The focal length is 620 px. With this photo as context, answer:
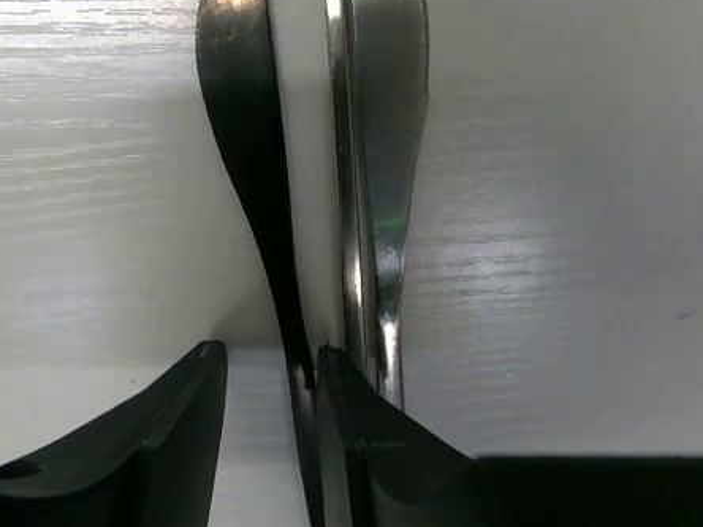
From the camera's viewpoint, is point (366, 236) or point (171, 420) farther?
point (366, 236)

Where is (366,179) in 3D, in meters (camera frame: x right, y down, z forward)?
(0.003, -0.018, 0.134)

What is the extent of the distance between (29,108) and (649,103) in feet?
0.414

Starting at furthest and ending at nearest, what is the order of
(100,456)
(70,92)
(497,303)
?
(497,303) > (70,92) > (100,456)

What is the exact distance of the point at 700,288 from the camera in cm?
15.5

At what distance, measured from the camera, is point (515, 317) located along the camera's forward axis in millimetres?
153

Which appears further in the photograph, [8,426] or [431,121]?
[8,426]

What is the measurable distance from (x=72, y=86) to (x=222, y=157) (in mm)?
32

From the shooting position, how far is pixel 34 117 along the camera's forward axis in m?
0.120

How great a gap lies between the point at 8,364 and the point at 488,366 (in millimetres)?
119

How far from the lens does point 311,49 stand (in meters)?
0.122

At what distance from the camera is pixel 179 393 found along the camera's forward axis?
10.6cm

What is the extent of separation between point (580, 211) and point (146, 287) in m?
0.099

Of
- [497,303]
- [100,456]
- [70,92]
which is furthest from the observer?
[497,303]

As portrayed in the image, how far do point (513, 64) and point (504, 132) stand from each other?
0.044 feet

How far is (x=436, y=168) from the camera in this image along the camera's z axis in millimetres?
135

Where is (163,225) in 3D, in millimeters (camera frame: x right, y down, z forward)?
(-41, -8, 133)

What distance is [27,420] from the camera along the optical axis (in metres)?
0.151

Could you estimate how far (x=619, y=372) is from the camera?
0.537 ft

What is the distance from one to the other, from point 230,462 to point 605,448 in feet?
0.336

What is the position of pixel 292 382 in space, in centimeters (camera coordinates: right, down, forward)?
(-1.5, 3.0, 15.4)

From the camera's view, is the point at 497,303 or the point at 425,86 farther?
the point at 497,303

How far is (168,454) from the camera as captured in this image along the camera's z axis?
87 millimetres
